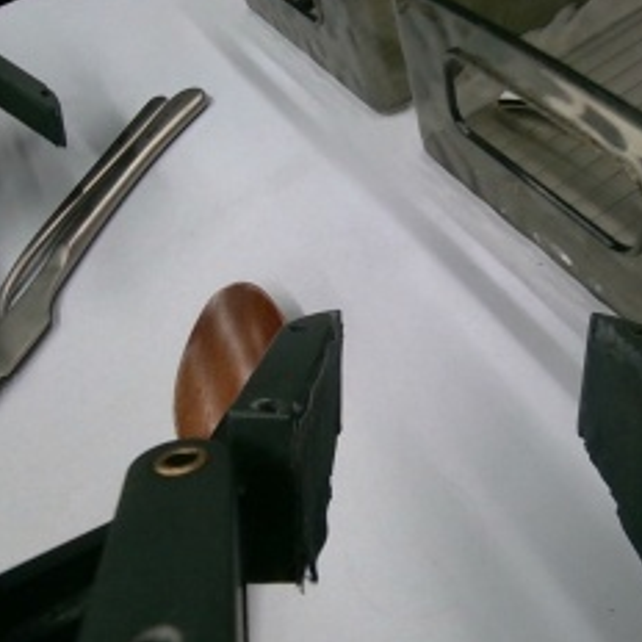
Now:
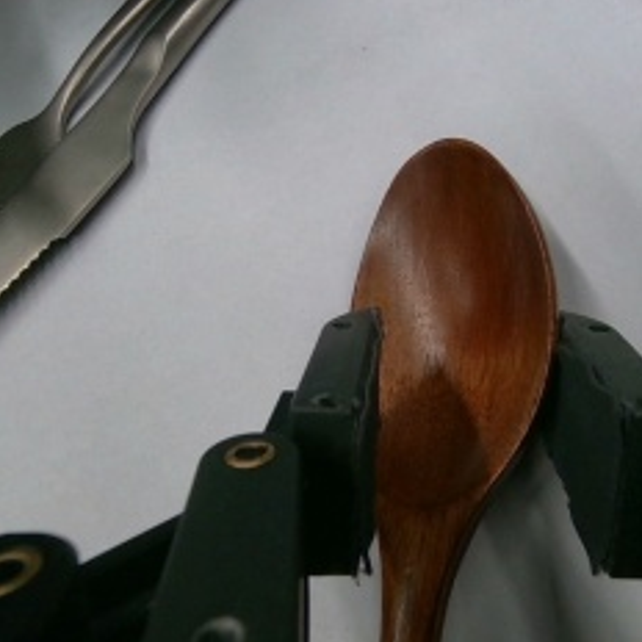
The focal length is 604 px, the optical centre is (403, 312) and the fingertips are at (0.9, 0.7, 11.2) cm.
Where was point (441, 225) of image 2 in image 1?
[233, 343]
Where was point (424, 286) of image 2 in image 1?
[216, 391]
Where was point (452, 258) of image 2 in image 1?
[243, 367]
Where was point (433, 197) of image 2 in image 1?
[228, 322]
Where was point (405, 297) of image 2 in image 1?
[203, 401]
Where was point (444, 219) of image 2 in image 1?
[235, 338]
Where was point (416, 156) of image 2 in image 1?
[214, 295]
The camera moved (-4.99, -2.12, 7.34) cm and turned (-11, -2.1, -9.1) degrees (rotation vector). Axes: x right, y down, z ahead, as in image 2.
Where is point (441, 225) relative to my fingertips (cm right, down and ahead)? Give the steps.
In image 1: (233, 343)
Lens distortion: small
With the camera's turn undone = (233, 343) rotated by (11, 2.1, 9.1) degrees = (261, 201)
Disparity in x = 261 - 441 = -180 px
Pixels from centre = 261 - 403 = -142 px
Depth = (focal length * move right - pixels from centre * move ahead) / disparity = (604 * (-4.99) - (-142) * 7.34) / (-180) = (-3013.96 - (-1042.28)) / (-180) = -1971.68 / (-180) = 11.0 cm
Right of the camera = (x - centre x) * depth / focal length = (441 - 403) * 11.0 / 604 = 0.7 cm
Down from the camera = (y - centre y) * depth / focal length = (225 - 312) * 11.0 / 604 = -1.6 cm
Offset = (right, down, depth) - fingertips = (0.7, -1.6, 11.0) - (0.9, 0.7, 11.2) = (-0.2, -2.3, -0.2) cm
Between the fingers? no
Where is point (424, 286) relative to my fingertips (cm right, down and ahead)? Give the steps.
In image 1: (216, 391)
Lens distortion: small
With the camera's turn undone = (216, 391) rotated by (11, 2.1, 9.1) degrees = (239, 246)
Disparity in x = 239 - 424 = -185 px
Pixels from centre = 239 - 403 = -164 px
Depth = (focal length * move right - pixels from centre * move ahead) / disparity = (604 * (-4.99) - (-164) * 7.34) / (-185) = (-3013.96 - (-1203.76)) / (-185) = -1810.2 / (-185) = 9.8 cm
Right of the camera = (x - centre x) * depth / focal length = (424 - 403) * 9.8 / 604 = 0.3 cm
Down from the camera = (y - centre y) * depth / focal length = (286 - 312) * 9.8 / 604 = -0.4 cm
Offset = (right, down, depth) - fingertips = (0.3, -0.4, 9.8) - (0.9, 0.7, 11.2) = (-0.6, -1.1, -1.4) cm
Between the fingers? maybe
